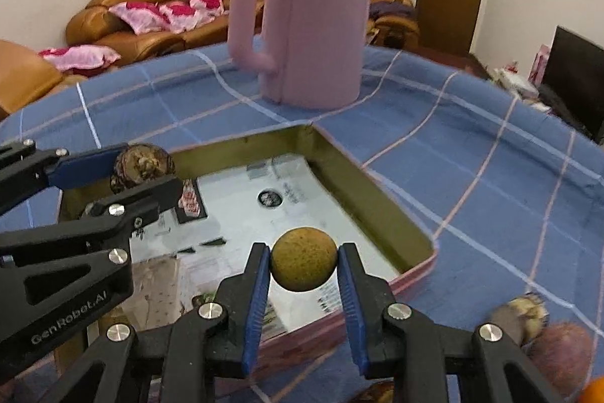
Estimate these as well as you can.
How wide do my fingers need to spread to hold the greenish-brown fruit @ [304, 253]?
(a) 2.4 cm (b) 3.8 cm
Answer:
a
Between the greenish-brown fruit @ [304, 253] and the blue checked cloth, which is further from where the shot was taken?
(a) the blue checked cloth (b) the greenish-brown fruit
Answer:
a
